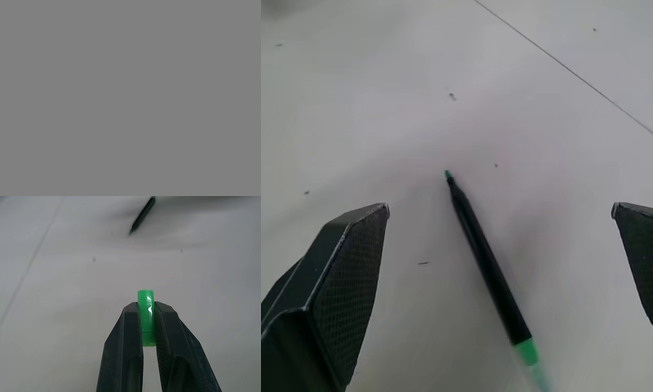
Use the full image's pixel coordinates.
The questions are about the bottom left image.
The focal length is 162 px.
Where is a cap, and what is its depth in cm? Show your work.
Pixel: (146, 313)
Endpoints: (145, 289), (149, 346)
Size in pixels = sqrt((149 - 145)^2 + (346 - 289)^2) = 57 px
Actual size: about 3.2 cm
Depth = focal length * actual size / size in pixels = 162 * 3.2 / 57 = 9.1 cm
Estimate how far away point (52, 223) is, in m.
0.326
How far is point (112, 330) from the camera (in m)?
0.072
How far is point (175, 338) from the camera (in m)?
0.065
